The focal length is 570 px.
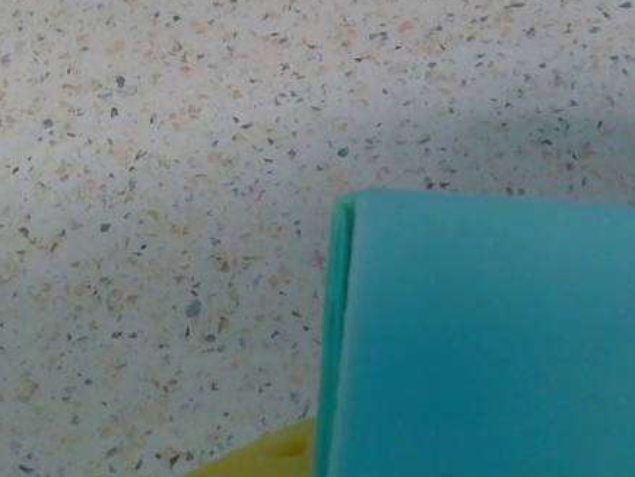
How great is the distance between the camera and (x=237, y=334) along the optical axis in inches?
6.09

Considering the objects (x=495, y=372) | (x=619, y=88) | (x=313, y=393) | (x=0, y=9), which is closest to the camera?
(x=495, y=372)

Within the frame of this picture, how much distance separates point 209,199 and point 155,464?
2.93 inches

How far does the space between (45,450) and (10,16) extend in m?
0.152

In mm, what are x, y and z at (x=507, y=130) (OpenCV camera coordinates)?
(56, -32, 166)

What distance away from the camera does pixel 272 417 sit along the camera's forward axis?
0.146 m

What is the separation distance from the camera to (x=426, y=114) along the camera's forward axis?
0.563ft

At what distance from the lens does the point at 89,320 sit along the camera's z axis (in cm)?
16.2

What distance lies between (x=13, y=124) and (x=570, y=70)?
17.9 cm

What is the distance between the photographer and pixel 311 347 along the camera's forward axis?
0.150 metres

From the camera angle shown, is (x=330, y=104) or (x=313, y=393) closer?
(x=313, y=393)

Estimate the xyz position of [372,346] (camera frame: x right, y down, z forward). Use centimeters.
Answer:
(0.5, 1.0, 5.1)

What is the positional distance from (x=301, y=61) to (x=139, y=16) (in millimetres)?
62

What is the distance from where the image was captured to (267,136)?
17.6 cm

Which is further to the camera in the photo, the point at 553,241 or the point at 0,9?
the point at 0,9

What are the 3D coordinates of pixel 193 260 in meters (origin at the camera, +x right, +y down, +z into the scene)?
(-0.035, 0.006, 0.165)

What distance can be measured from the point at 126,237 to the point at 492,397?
5.58 inches

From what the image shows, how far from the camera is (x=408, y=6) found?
18.7 centimetres

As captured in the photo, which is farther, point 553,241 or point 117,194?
point 117,194

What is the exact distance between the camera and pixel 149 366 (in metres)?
0.155

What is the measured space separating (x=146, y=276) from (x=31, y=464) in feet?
0.186

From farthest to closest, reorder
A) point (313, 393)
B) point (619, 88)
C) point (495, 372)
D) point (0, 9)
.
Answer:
point (0, 9) → point (619, 88) → point (313, 393) → point (495, 372)

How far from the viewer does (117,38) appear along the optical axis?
0.652 ft
